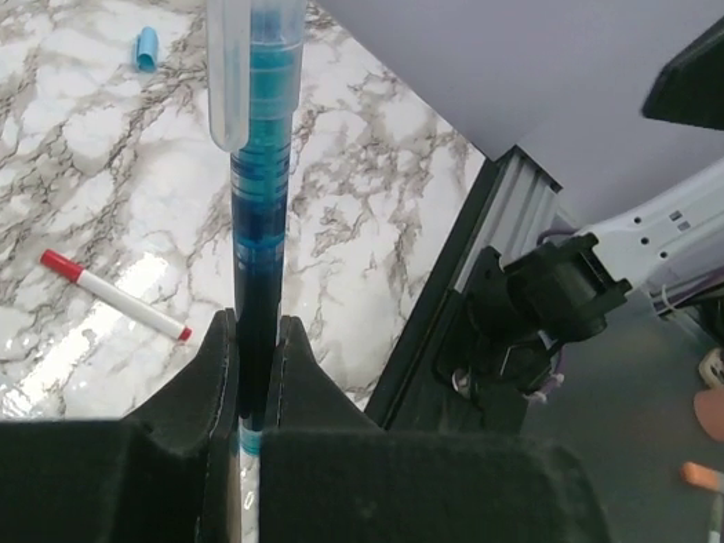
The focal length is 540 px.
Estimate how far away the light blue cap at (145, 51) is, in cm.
50.5
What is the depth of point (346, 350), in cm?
48.7
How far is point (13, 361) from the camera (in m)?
0.359
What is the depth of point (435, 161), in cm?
67.4
